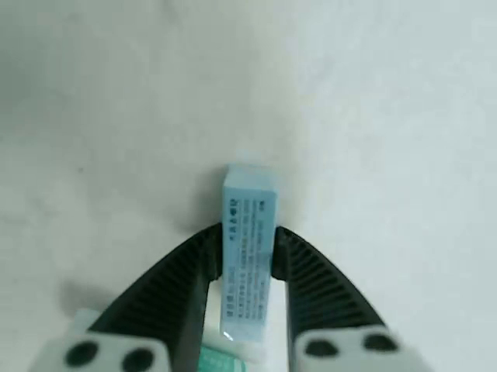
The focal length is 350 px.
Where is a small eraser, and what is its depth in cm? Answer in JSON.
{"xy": [246, 205], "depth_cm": 12.0}
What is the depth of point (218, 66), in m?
0.124
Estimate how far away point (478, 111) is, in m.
0.139
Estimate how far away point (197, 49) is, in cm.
12.1
